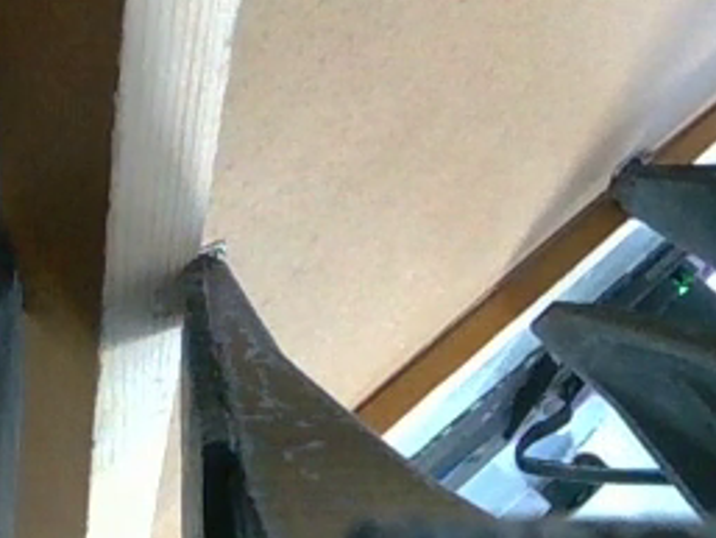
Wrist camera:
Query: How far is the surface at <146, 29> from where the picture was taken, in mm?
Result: 105
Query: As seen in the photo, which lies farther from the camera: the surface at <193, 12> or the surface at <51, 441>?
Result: surface at <51, 441>
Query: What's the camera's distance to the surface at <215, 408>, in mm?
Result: 96
